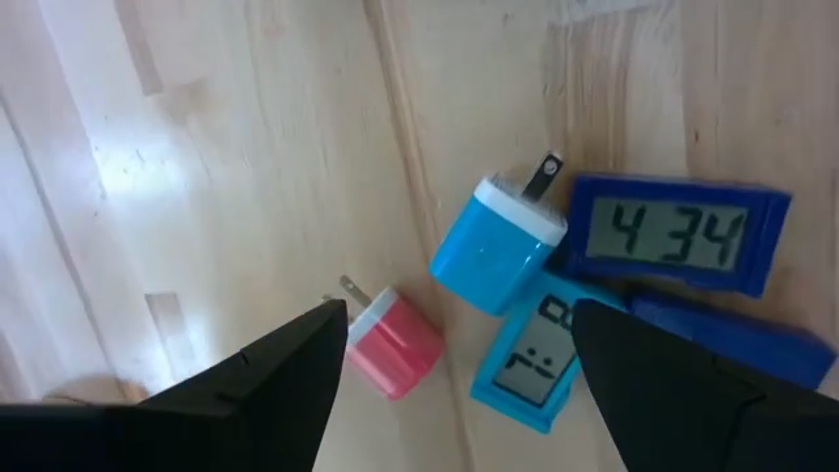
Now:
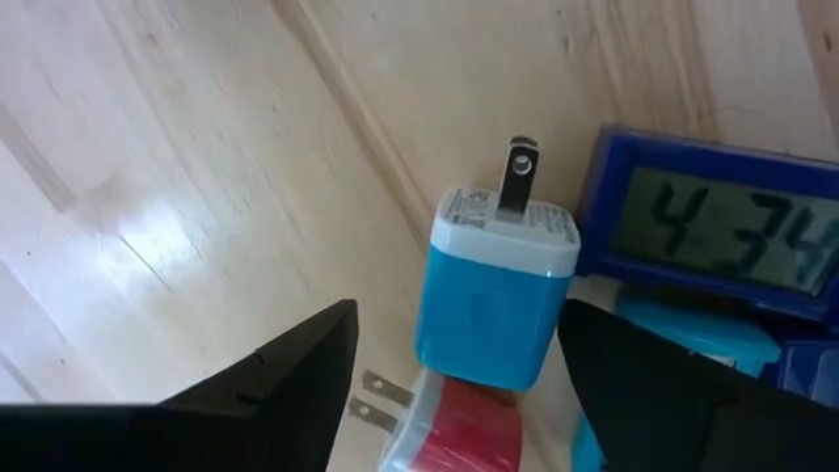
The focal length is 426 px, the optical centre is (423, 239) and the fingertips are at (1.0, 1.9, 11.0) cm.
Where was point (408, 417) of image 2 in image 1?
[363, 312]
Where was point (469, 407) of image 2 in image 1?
[408, 319]
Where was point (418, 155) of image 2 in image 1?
[428, 132]
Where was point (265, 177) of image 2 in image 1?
[315, 116]
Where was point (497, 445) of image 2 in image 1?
[418, 350]
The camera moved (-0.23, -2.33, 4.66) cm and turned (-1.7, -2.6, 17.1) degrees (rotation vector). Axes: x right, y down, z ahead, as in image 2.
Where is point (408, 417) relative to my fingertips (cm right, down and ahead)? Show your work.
Same point in image 1: (363, 312)
Lens distortion: small
With the camera's turn undone = (363, 312) rotated by (1.7, 2.6, -17.1) degrees = (405, 310)
Parallax in y = 310 - 417 = -107 px
Pixels from centre = 310 - 239 = 71 px
Depth = (focal length × move down - pixels from centre × move ahead) / parallax = (426 × (-2.33) - 71 × 4.66) / (-107) = (-992.58 - 330.86) / (-107) = -1323.44 / (-107) = 12.4 cm
Right of the camera = (x - centre x) × depth / focal length = (408 - 423) × 12.4 / 426 = -0.4 cm
Down from the camera = (y - centre y) × depth / focal length = (417 - 239) × 12.4 / 426 = 5.2 cm
Offset = (right, down, depth) - fingertips = (-0.4, 5.2, 12.4) - (1.0, 1.9, 11.0) = (-1.4, 3.3, 1.4) cm
Would closing now pinch that exact spot? no
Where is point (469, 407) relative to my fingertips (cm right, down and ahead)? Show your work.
Same point in image 1: (408, 319)
Lens distortion: small
With the camera's turn undone = (408, 319) rotated by (1.7, 2.6, -17.1) degrees = (449, 304)
Parallax in y = 304 - 407 = -103 px
Pixels from centre = 304 - 239 = 65 px
Depth = (focal length × move down - pixels from centre × move ahead) / parallax = (426 × (-2.33) - 65 × 4.66) / (-103) = (-992.58 - 302.9) / (-103) = -1295.48 / (-103) = 12.6 cm
Right of the camera = (x - centre x) × depth / focal length = (469 - 423) × 12.6 / 426 = 1.4 cm
Down from the camera = (y - centre y) × depth / focal length = (407 - 239) × 12.6 / 426 = 5.0 cm
Offset = (right, down, depth) - fingertips = (1.4, 5.0, 12.6) - (1.0, 1.9, 11.0) = (0.4, 3.1, 1.6) cm
Would closing now pinch that exact spot? no
